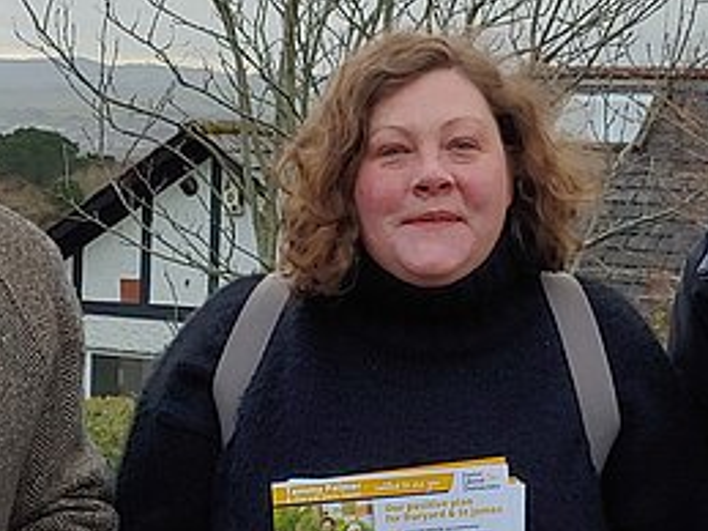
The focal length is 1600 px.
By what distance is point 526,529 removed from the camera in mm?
2811

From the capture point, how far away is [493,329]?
2.97 metres

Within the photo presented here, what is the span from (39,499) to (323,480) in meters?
0.60

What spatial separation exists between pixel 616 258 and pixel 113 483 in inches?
327

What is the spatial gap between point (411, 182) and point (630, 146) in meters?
6.02

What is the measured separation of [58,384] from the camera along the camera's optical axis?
3.06 m

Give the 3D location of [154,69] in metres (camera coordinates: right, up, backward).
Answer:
(-1.03, 1.01, -8.24)

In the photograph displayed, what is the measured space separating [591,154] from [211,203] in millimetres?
9354

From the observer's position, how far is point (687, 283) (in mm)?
3120

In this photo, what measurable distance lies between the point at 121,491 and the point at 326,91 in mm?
862

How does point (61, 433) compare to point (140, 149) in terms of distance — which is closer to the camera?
point (61, 433)

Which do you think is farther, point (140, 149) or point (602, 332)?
point (140, 149)

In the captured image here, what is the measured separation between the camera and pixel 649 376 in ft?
9.76

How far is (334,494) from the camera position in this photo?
9.14 ft

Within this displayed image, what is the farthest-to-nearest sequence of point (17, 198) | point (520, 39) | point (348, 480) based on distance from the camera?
1. point (17, 198)
2. point (520, 39)
3. point (348, 480)

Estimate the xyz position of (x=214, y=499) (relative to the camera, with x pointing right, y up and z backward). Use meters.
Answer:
(-0.26, -0.43, -2.97)

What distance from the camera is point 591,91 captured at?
7895 millimetres

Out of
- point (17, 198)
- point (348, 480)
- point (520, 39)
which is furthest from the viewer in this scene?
point (17, 198)

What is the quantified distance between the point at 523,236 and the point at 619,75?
17.5ft

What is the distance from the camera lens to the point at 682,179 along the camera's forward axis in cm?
936

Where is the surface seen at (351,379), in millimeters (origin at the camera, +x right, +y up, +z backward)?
(-5, -208, -2939)

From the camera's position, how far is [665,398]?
297 centimetres
